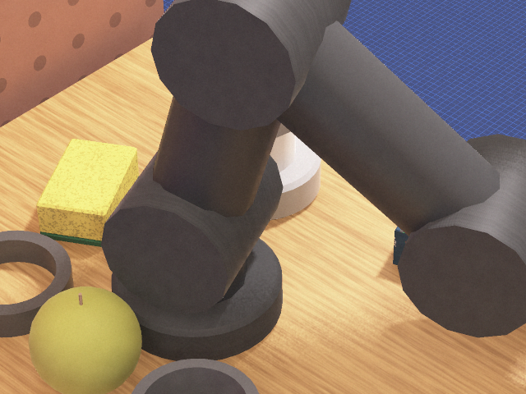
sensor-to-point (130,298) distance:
1.24 metres
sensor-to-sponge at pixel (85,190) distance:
1.34 metres
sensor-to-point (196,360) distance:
1.17 metres
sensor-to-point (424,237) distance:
1.13 metres
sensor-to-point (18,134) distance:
1.46 metres
